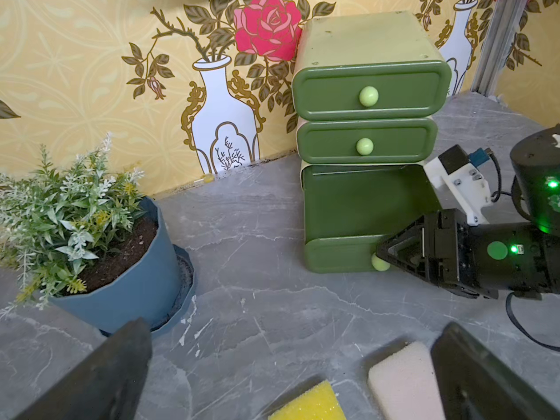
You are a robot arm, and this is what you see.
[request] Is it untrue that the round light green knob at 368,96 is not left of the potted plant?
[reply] no
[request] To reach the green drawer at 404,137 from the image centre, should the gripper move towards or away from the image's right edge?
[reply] towards
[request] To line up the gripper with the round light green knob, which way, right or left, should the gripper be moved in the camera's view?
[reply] right
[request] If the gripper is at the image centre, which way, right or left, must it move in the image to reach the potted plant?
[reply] left
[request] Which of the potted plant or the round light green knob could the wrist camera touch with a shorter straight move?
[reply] the potted plant
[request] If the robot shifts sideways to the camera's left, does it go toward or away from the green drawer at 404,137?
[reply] away from
